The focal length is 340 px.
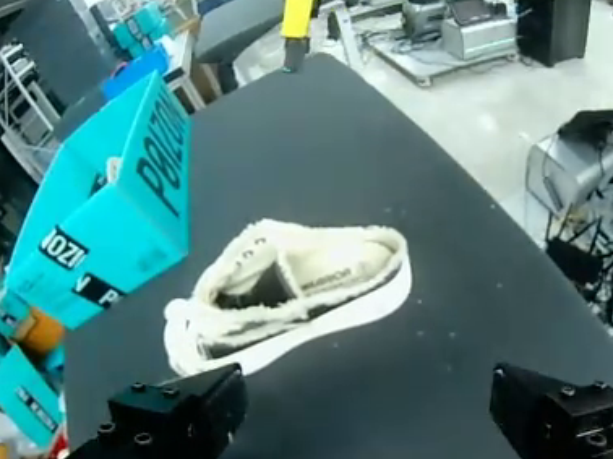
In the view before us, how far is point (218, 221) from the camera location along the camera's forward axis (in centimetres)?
47.8

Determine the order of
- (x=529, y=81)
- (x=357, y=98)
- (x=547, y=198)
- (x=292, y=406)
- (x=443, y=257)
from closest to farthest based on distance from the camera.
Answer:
1. (x=292, y=406)
2. (x=443, y=257)
3. (x=357, y=98)
4. (x=547, y=198)
5. (x=529, y=81)

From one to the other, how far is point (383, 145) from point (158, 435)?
1.461ft

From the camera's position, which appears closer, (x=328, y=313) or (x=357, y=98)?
(x=328, y=313)

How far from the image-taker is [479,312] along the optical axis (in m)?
0.276

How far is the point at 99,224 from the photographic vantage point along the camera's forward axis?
1.212 feet

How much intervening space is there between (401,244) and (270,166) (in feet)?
0.914

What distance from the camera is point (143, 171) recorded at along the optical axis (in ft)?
1.370

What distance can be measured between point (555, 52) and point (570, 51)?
0.161 meters

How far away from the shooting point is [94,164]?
0.695m

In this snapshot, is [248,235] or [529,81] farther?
[529,81]

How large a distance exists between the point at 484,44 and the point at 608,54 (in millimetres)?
1125

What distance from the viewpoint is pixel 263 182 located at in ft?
1.611

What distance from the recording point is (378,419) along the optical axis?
25.5 centimetres

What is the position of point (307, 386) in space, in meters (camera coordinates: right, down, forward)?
(-0.003, 0.145, 0.296)

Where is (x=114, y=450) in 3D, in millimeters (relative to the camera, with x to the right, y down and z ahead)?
(-45, 46, 55)

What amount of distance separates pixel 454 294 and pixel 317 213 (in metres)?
0.192

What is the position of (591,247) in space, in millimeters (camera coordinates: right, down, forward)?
(864, 41, 786)

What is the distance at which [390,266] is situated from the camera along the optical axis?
0.942 ft

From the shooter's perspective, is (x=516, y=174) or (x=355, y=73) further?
(x=516, y=174)

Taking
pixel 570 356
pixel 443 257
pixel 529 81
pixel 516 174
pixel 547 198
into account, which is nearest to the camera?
pixel 570 356

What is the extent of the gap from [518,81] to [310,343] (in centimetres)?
196.4

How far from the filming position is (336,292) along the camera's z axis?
27.2cm
